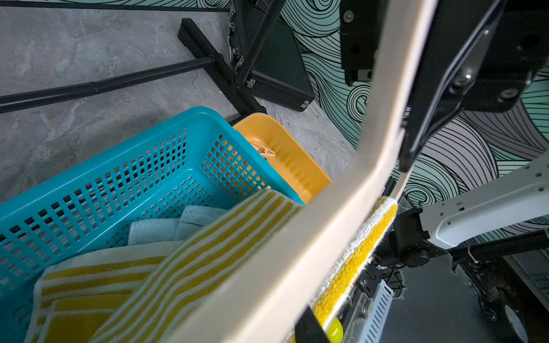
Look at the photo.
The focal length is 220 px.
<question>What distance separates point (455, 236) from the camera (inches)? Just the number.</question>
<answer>15.1</answer>
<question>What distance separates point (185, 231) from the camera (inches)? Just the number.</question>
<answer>11.5</answer>
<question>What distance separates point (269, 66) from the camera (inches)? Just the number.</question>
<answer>22.2</answer>
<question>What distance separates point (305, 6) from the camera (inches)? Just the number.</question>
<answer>28.0</answer>
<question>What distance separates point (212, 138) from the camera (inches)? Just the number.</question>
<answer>13.9</answer>
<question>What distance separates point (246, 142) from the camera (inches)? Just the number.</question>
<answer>13.7</answer>
